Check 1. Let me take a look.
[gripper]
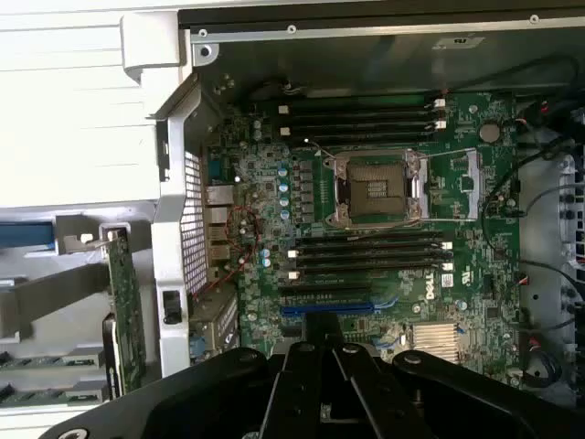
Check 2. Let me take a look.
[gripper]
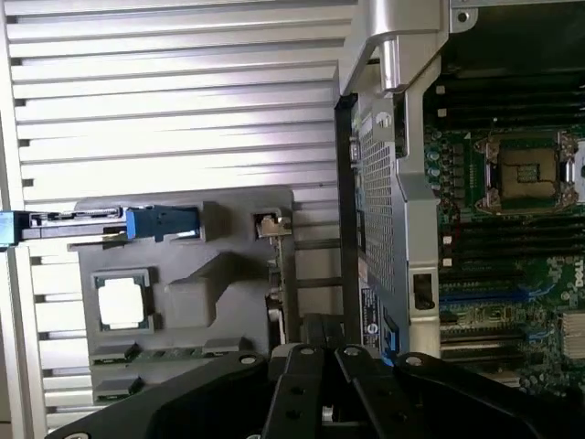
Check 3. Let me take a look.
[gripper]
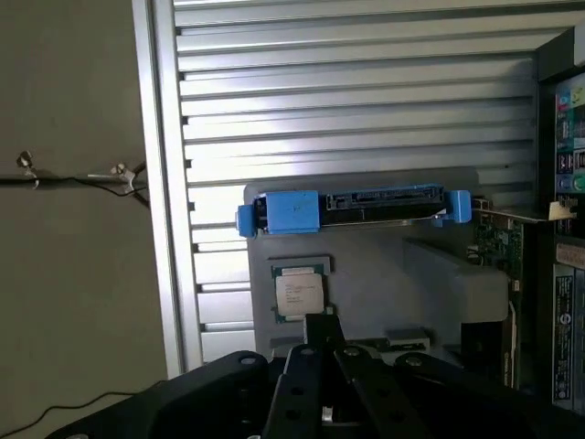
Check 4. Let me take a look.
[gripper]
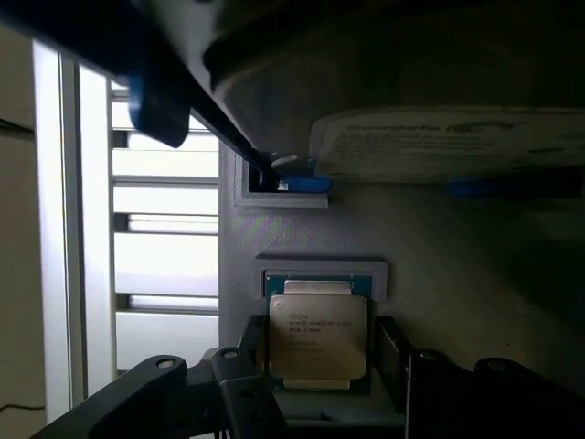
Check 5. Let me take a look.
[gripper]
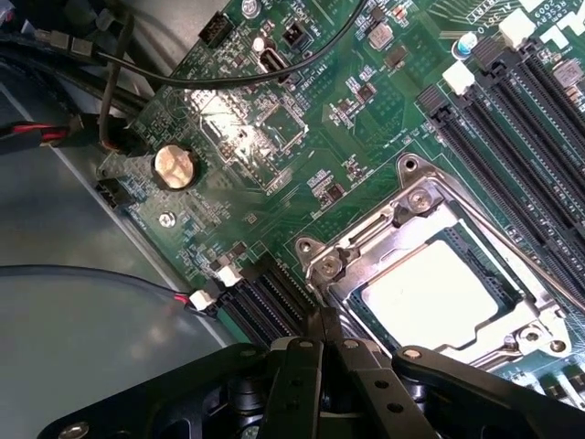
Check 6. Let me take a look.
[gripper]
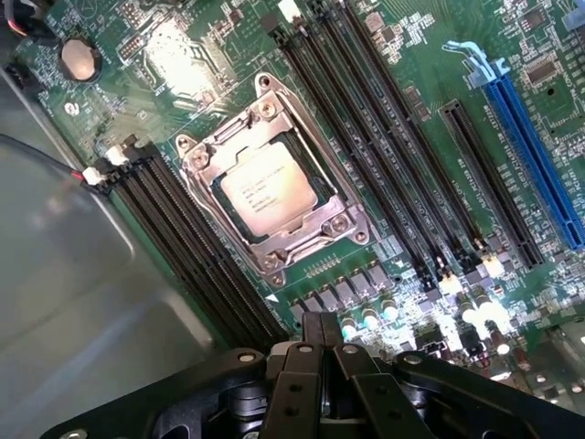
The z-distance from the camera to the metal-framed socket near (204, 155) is 19.4 centimetres.
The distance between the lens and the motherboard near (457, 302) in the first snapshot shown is 36.5 centimetres.
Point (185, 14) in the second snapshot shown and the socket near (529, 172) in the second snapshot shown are 36.7 centimetres apart.
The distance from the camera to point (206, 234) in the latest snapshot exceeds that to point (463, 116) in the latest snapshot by 5.3 centimetres.
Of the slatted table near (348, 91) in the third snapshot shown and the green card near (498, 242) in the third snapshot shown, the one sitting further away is the slatted table.
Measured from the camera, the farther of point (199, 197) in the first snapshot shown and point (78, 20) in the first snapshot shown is point (78, 20) in the first snapshot shown.
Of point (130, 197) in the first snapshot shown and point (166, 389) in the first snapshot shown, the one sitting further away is point (130, 197) in the first snapshot shown.
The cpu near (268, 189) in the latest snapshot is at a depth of 19.1 centimetres.
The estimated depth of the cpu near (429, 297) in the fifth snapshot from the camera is 14.7 centimetres.
